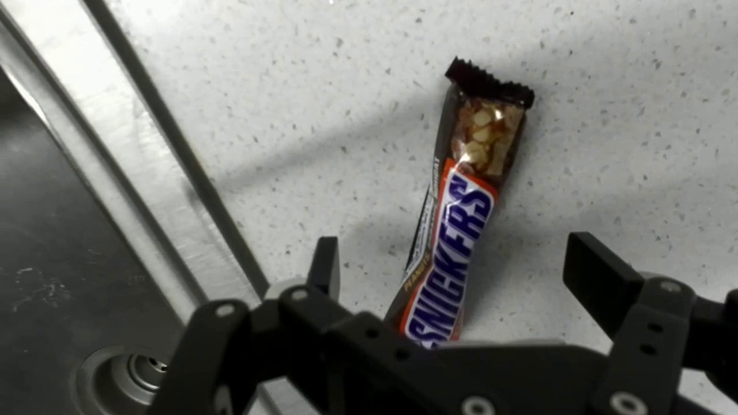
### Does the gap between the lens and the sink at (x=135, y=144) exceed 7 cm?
yes

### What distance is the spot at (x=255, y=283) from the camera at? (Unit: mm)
Along the camera's viewing axis, the spot at (x=255, y=283) is 194 mm out.

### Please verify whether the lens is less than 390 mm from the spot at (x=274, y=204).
yes

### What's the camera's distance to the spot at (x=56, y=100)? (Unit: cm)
The camera sees the spot at (x=56, y=100) at a depth of 16.8 cm.

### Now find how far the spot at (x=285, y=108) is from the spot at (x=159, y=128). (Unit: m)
The distance of the spot at (x=159, y=128) from the spot at (x=285, y=108) is about 0.051 m.

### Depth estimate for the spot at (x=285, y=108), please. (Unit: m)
From the lens, the spot at (x=285, y=108) is about 0.169 m away.

